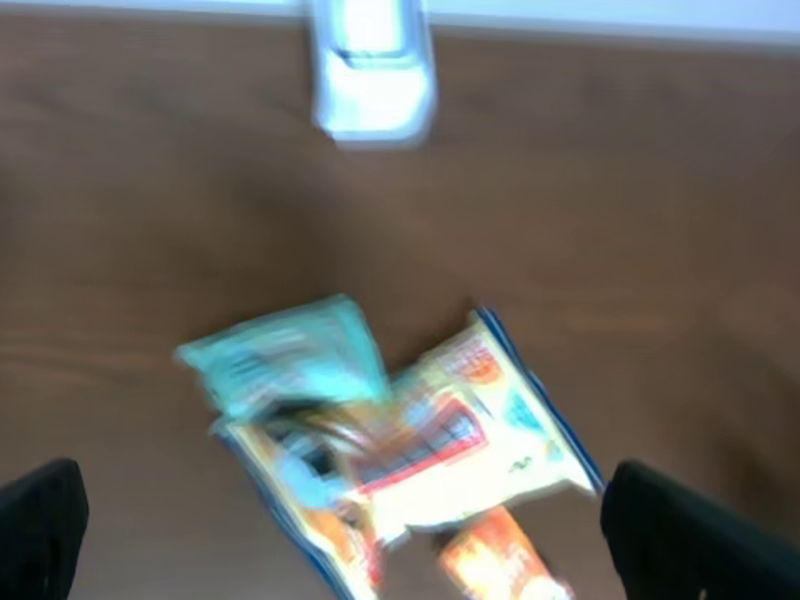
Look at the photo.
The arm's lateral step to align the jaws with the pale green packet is 0.03m to the left.
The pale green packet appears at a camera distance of 0.39m.
